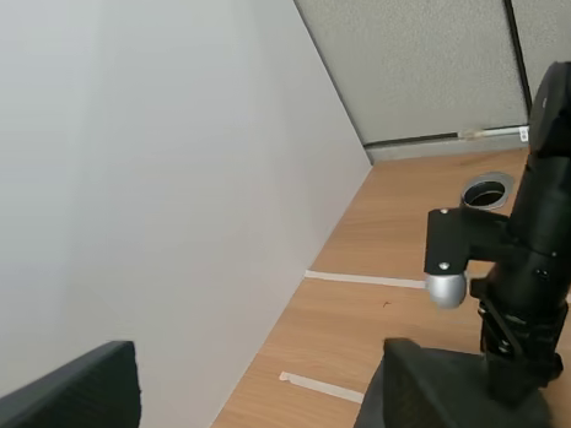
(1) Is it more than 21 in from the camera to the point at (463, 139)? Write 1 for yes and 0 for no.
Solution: 1
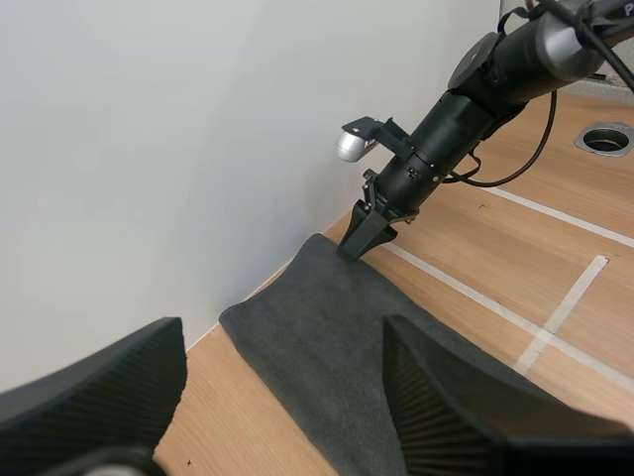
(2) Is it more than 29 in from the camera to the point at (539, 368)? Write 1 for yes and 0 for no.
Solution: 0
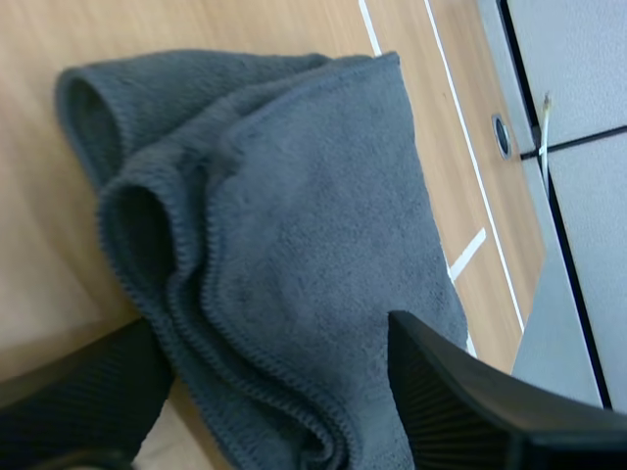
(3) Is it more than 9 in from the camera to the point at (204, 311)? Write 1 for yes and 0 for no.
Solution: 0
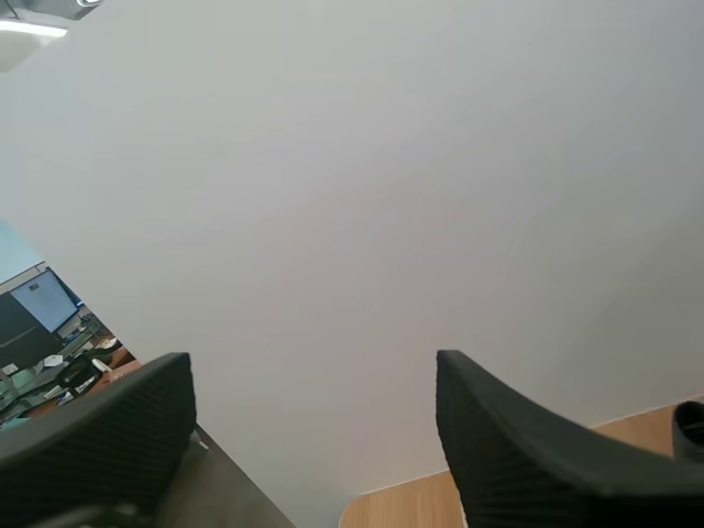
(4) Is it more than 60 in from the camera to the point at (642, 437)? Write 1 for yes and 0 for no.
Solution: 0
